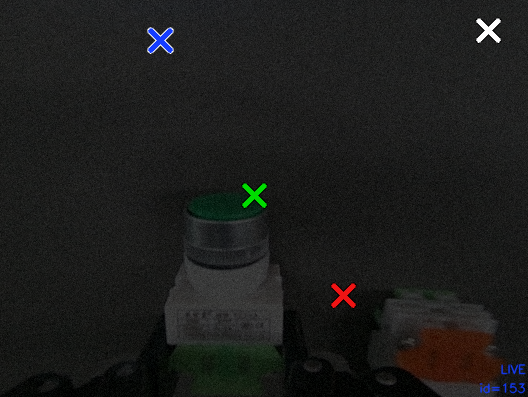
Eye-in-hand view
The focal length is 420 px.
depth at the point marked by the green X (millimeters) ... 155
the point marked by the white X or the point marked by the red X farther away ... point marked by the red X
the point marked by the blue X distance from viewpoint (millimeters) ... 139
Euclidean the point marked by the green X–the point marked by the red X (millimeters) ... 54
